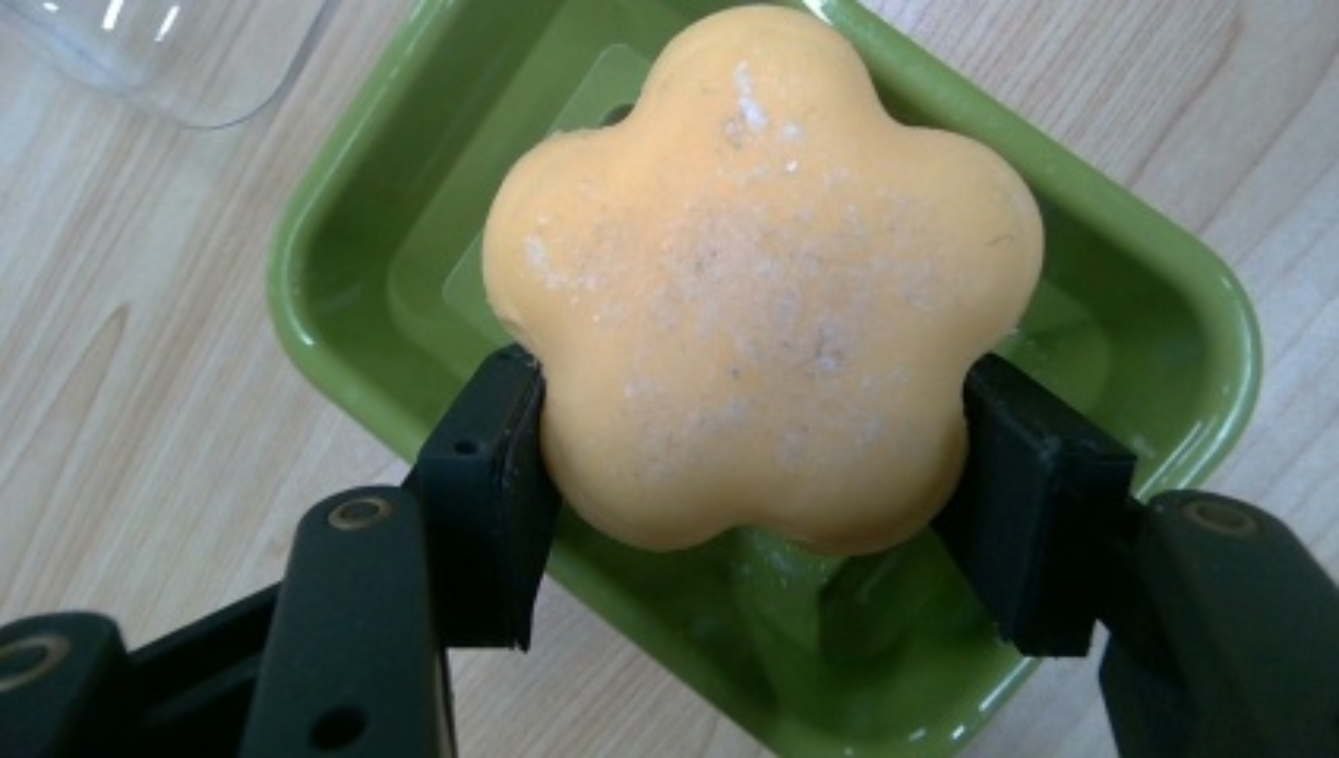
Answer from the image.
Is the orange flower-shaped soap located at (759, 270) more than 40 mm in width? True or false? true
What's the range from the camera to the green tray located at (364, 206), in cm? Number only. 10.8
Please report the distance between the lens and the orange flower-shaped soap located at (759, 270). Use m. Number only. 0.073
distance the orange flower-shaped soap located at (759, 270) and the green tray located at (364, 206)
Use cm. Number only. 6.9
